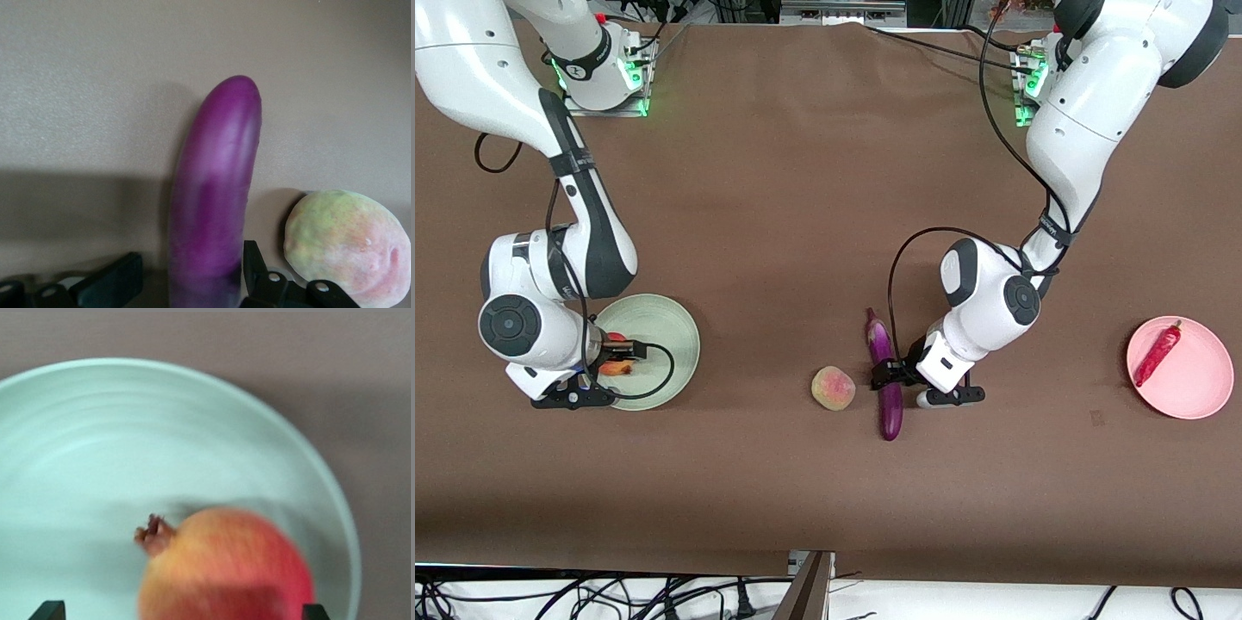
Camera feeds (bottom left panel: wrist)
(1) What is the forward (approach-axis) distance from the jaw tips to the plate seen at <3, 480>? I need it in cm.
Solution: 4.6
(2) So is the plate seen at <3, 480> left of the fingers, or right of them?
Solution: left
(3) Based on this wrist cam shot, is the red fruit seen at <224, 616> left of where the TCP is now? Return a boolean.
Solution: False
